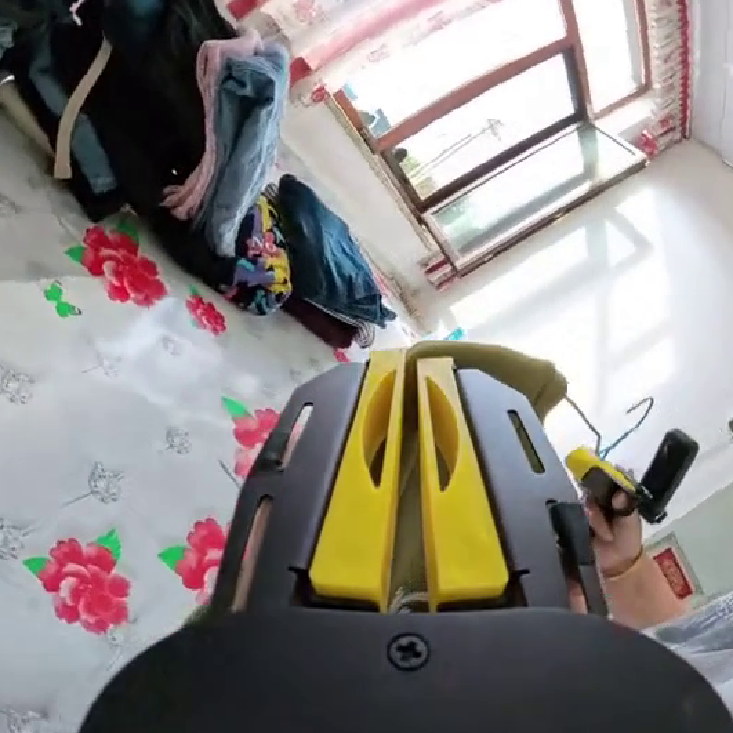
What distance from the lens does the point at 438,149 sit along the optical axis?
2.23 metres

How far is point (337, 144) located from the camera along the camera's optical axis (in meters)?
1.77

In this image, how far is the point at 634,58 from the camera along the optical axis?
177.8 centimetres

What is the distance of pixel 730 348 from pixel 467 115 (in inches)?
82.35

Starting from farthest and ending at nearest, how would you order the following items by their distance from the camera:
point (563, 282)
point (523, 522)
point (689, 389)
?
point (563, 282)
point (689, 389)
point (523, 522)

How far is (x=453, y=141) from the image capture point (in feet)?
7.25

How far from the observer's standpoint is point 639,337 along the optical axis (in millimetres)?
1821

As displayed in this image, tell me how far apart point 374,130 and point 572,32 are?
4.696ft

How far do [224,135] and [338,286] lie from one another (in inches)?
16.38

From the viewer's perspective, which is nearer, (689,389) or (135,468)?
(135,468)

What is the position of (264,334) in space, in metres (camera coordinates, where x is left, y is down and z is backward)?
(0.200, -0.061, -0.748)

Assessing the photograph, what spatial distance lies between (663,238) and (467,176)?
1372mm

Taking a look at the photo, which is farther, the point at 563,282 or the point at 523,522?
the point at 563,282

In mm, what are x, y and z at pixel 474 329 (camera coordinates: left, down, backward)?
(-705, -246, -2472)

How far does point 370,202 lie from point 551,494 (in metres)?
2.25

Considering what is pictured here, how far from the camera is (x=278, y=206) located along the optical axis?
2.660 ft

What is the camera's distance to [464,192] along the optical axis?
2397 mm

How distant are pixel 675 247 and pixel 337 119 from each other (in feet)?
6.92

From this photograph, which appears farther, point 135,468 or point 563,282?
point 563,282

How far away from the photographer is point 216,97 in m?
0.40

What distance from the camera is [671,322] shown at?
5.675 ft

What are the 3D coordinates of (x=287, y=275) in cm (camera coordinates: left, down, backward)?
(15.3, -17.3, -73.0)

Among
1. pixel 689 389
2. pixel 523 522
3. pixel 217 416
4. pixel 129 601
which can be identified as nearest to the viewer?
pixel 523 522
